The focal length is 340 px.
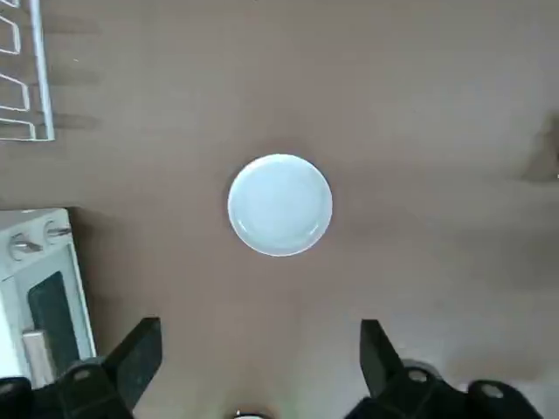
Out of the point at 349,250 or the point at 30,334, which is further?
the point at 349,250

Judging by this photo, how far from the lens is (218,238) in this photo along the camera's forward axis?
63.8cm

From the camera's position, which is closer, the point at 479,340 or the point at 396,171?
the point at 396,171

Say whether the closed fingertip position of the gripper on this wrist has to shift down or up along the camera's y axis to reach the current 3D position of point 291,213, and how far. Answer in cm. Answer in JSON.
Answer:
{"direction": "up", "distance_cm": 5.2}

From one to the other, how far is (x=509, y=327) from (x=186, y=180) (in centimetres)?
71.8

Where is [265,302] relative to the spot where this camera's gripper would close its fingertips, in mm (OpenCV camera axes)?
(-22, 124, 514)

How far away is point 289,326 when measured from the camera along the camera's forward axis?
2.242 feet

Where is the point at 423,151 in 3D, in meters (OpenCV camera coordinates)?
(0.258, -0.114, 0.612)

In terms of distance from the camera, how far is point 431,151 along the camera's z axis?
0.613m

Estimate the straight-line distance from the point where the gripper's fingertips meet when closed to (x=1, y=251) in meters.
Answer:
0.453

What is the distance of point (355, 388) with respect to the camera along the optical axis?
72.2 cm

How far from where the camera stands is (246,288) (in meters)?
0.662

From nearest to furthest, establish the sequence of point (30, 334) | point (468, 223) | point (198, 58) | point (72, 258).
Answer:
point (30, 334) → point (198, 58) → point (72, 258) → point (468, 223)

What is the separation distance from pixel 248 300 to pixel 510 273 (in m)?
0.526

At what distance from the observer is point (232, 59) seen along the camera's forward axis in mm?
568

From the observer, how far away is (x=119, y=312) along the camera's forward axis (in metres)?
0.666

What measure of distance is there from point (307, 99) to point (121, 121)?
0.325 m

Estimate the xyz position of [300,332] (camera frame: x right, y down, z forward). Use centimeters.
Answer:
(3.9, 23.9, 68.7)

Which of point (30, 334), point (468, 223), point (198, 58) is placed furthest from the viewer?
point (468, 223)

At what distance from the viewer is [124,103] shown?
0.578m

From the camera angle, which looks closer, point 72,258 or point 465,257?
point 72,258

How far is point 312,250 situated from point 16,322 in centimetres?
46.7

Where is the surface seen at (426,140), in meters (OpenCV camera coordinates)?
(0.262, -0.134, 0.608)

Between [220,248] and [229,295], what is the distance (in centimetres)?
9.8

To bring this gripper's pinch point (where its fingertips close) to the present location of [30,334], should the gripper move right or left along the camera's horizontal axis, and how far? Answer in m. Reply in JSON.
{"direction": "left", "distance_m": 0.338}

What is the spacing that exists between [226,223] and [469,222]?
462 millimetres

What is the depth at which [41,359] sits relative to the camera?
0.472 metres
